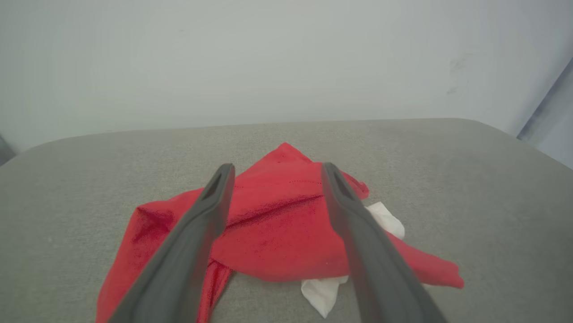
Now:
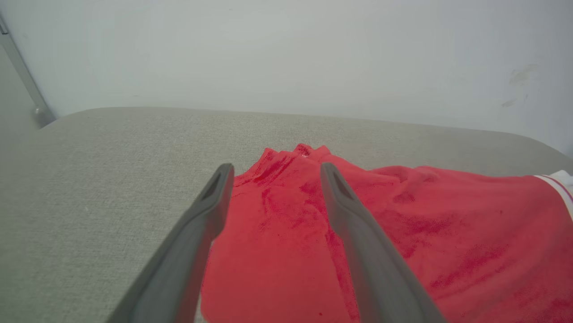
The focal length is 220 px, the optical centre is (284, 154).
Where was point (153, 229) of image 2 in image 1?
[115, 249]
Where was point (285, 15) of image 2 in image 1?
[236, 31]
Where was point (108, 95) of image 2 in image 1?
[68, 125]
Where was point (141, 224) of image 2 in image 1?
[103, 247]
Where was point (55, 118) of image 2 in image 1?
[15, 154]
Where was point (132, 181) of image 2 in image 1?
[93, 208]
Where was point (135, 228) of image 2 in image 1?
[97, 251]
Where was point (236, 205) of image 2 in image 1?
hidden
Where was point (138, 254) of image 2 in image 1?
[101, 274]
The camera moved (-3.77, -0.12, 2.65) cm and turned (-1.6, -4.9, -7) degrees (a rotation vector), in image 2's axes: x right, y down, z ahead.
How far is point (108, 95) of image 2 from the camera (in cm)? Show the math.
In image 1: (68, 125)
Lens distortion: too large to triangulate
Estimated depth ≈ 59.7 cm
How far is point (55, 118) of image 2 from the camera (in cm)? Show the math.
In image 1: (15, 154)
Lens distortion: too large to triangulate
Estimated depth ≈ 63.1 cm
